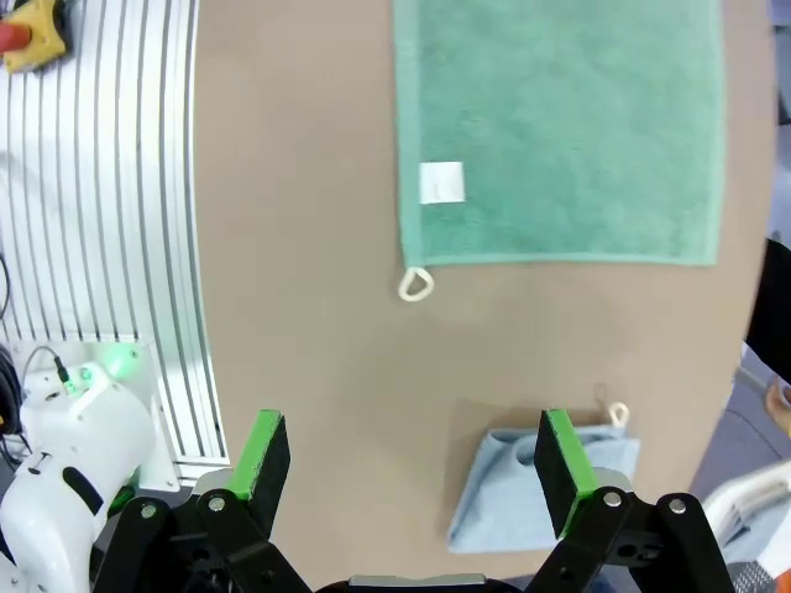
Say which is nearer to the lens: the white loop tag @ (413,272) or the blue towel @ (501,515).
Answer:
The white loop tag is in front.
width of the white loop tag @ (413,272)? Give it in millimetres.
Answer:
Close to 26 millimetres.
